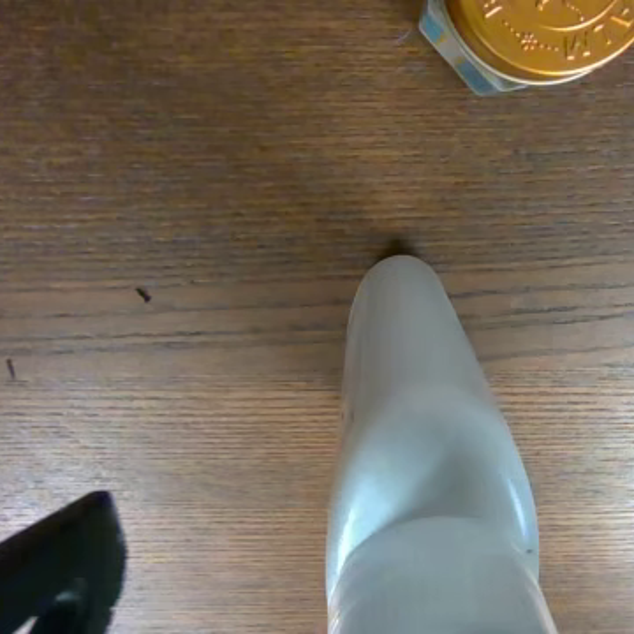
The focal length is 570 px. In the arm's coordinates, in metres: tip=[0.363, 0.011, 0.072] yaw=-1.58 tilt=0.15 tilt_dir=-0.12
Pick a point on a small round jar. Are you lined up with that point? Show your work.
Small round jar: at (516, 44)
Going straight down, the gripper lands at: (392, 346)
Error right in the picture ~ 0.021 m
Error up in the picture ~ 0.077 m
Picture right, in the arm's axes = (cos(yaw), sin(yaw)) = (cos(-1.58), sin(-1.58)) = (-0.009, -1.000)
Picture up, in the arm's axes = (-sin(yaw), cos(yaw)) = (1.000, -0.009)
Move = error right * picture right + error up * picture up = 0.021 * (-0.009, -1.000) + 0.077 * (1.000, -0.009) = (0.077, -0.022) m
Target = tip + move = (0.363, 0.011) + (0.077, -0.022) = (0.440, -0.011) m
Length of the move = sqrt(0.077**2 + (-0.022)**2) = 0.080 m
Lined up (within 0.02 m)? 0.080 >= 0.02, so no
